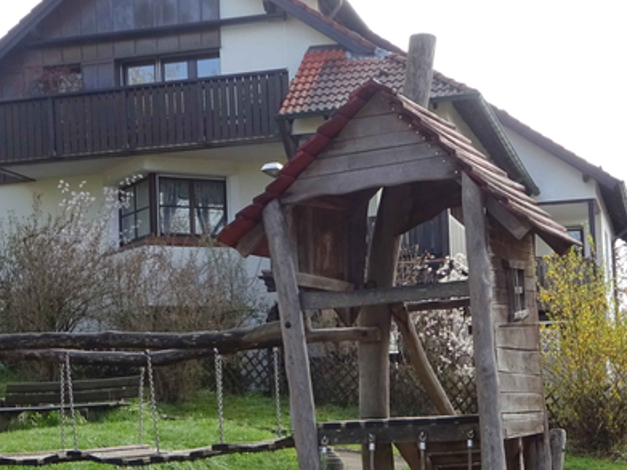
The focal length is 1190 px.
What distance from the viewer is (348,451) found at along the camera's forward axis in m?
16.8

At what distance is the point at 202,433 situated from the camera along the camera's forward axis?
14.2 m

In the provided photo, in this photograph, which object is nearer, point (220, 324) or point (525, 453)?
point (525, 453)

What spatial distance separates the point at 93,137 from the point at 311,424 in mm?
16369

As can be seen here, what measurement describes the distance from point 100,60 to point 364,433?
61.5 feet

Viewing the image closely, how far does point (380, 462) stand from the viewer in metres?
8.74

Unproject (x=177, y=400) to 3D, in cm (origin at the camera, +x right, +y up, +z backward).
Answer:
(-216, -262, -1865)

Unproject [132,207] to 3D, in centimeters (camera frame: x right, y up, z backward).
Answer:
(-374, 56, -2459)

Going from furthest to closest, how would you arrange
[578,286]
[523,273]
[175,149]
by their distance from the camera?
[175,149]
[578,286]
[523,273]

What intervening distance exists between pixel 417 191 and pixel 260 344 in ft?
5.49

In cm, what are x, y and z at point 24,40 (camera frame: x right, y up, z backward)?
(-615, 411, -2561)

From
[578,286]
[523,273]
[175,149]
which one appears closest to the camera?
[523,273]

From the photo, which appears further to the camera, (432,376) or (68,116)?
(68,116)

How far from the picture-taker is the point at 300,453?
814cm

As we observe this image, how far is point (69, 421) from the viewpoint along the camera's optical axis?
626 inches

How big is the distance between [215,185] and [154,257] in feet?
12.8

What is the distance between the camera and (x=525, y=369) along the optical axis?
8.49 metres

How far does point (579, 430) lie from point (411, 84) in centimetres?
993

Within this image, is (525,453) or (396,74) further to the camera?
(396,74)

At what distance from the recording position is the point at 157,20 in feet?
82.0

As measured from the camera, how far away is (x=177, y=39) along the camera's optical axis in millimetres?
24923

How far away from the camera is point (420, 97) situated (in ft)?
29.7

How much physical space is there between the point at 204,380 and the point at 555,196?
9.15 m
